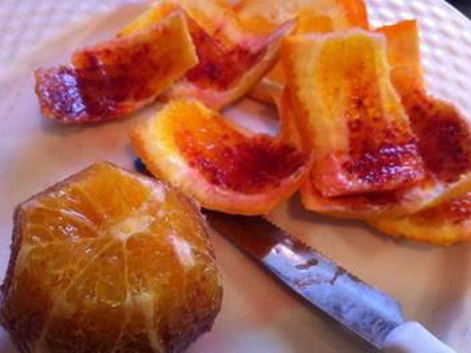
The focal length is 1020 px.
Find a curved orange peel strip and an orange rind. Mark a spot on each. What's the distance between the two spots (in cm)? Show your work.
Curved orange peel strip: at (117, 74), depth ≈ 36.1 cm
Orange rind: at (218, 159), depth ≈ 34.0 cm
Difference in the image plane ≈ 4.8 cm
Depth difference = 36.1 - 34.0 = 2.1 cm
Straight-line distance = √(difference in the image plane² + depth difference²) = √(4.8² + 2.1²) = 5.2 cm
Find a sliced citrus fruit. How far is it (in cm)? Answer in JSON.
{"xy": [109, 278], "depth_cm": 27.1}
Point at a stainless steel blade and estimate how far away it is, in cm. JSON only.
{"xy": [313, 276], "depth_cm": 31.5}
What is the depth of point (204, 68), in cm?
36.7
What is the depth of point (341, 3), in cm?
35.9
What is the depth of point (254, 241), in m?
0.324
